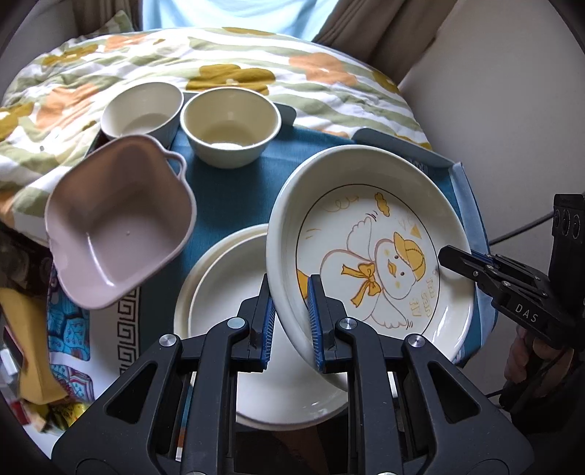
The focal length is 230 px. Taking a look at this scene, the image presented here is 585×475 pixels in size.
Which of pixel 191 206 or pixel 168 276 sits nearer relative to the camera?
pixel 191 206

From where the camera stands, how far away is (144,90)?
20.9 centimetres

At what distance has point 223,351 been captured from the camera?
6.2 cm

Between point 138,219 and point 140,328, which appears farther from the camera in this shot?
point 138,219

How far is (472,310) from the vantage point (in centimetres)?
12.6

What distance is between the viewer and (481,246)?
32.2cm

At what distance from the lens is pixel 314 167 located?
0.131 meters

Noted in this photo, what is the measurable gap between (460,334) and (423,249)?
0.259 ft

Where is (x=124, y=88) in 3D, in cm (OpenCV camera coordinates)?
(-52.2, -42.2, 45.6)

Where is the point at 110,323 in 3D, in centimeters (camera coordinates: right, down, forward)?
(-17.6, 9.6, 14.8)

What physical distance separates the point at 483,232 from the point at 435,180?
0.151 m

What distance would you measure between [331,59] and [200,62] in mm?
566

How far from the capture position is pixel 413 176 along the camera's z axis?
0.546 feet

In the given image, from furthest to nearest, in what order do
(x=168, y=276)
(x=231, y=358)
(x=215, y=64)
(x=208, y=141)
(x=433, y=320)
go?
(x=215, y=64), (x=208, y=141), (x=168, y=276), (x=433, y=320), (x=231, y=358)

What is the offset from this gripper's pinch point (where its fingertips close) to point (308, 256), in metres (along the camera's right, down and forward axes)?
(0.010, -0.016, 0.002)

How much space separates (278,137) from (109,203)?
0.235 metres

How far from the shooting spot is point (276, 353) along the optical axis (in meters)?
0.180

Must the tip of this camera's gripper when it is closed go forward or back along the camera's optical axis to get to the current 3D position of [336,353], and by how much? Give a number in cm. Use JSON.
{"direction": "back", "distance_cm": 6.5}

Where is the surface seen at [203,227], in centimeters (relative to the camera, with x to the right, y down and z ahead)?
(-9.2, 0.3, 22.0)

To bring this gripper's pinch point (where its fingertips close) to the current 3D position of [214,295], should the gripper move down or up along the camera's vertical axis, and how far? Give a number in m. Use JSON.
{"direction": "down", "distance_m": 0.022}

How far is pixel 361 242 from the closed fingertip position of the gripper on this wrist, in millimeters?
55

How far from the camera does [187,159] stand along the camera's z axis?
244 millimetres

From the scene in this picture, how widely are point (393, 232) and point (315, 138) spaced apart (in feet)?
0.692

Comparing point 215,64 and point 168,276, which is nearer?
point 168,276

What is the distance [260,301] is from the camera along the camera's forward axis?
9.0 centimetres

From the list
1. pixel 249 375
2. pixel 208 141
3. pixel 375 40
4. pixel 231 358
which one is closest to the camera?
pixel 231 358

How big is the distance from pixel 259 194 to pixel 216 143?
0.297ft
